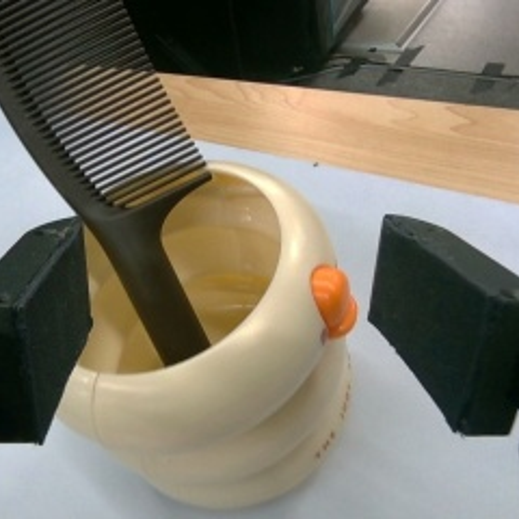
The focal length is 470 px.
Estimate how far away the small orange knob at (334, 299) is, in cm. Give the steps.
Real span ≈ 2.0 cm
Edge pixels: (323, 267), (346, 332)
Span in pixels = √((346 - 323)² + (332 - 267)²) = 69 px
Depth = focal length × real span / span in pixels = 470 × 2.0 / 69 = 13.6 cm
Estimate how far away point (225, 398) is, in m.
0.12
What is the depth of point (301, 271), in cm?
12.7
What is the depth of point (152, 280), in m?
0.16
